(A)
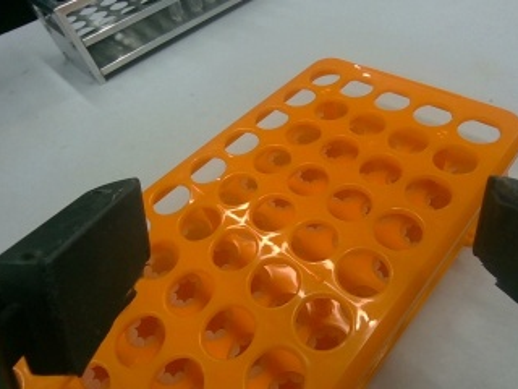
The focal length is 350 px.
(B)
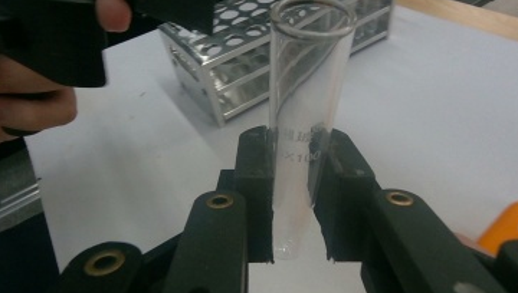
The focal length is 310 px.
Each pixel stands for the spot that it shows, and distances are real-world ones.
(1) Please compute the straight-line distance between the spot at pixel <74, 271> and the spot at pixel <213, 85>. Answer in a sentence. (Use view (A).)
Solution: Between the spot at pixel <74, 271> and the spot at pixel <213, 85>, the distance is 27.4 cm.
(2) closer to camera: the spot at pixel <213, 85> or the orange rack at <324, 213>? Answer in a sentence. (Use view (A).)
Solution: Between the spot at pixel <213, 85> and the orange rack at <324, 213>, the one closer to the camera is the orange rack at <324, 213>.
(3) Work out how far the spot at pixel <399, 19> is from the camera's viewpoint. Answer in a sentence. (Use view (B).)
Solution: Measured from the camera, the spot at pixel <399, 19> is 41.3 cm away.
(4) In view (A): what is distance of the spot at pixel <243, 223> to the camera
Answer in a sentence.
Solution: From where the picture was taken, the spot at pixel <243, 223> is about 14.7 cm away.
